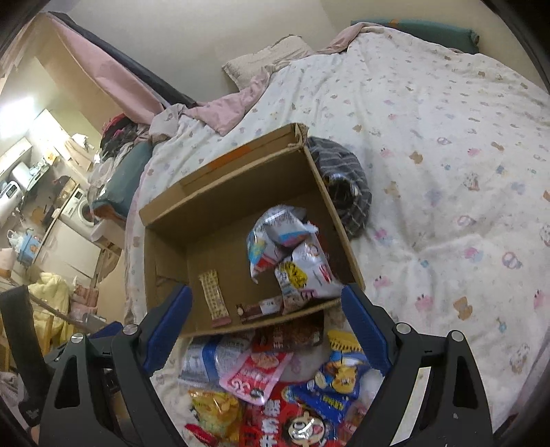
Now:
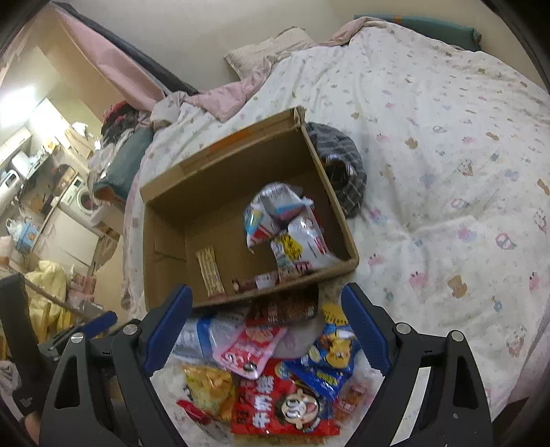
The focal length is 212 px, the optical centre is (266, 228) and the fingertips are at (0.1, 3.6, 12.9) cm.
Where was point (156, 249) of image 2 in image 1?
[158, 272]
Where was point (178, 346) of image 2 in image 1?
[185, 372]
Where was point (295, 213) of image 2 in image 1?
[299, 240]
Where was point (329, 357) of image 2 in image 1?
[335, 383]
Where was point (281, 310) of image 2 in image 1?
[286, 336]
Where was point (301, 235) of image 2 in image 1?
[306, 263]
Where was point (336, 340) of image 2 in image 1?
[342, 367]
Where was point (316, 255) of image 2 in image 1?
[322, 283]
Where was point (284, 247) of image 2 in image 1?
[288, 275]
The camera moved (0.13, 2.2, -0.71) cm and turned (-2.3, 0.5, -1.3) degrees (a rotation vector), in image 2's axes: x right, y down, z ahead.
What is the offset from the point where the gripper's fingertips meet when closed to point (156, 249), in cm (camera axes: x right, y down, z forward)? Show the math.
Match in image 1: (158, 272)
Lens distortion: too large to triangulate
Estimated depth ≈ 31.4 cm
Right of the camera ≈ -18.0 cm
Down from the camera ≈ 3.4 cm
Offset = (right, down, depth) - fingertips = (-18.0, 3.4, 31.4) - (0.1, 3.6, 12.9) = (-18.1, -0.2, 18.5) cm
Between the fingers? no
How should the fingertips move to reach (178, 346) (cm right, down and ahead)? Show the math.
Match in image 1: (185, 372)
Lens distortion: too large to triangulate
Estimated depth ≈ 22.9 cm
Right of the camera ≈ -11.5 cm
Down from the camera ≈ 15.5 cm
Offset = (right, down, depth) - fingertips = (-11.5, 15.5, 22.9) - (0.1, 3.6, 12.9) = (-11.6, 11.9, 10.0) cm
Between the fingers? no
